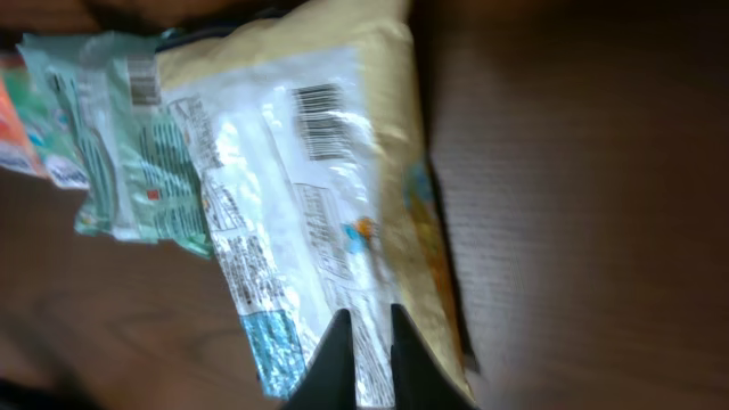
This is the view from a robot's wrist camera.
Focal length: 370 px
**If a tracker's offset is estimated x minus true x (rightward positive), and it put the estimate on the teal packet at (92, 72) when the truth was the barcode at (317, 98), is the offset positive or negative?**
Negative

**If this photo were printed on clear film and viewed from the front, would the teal packet at (92, 72) be on the left or right of the barcode?**
Left

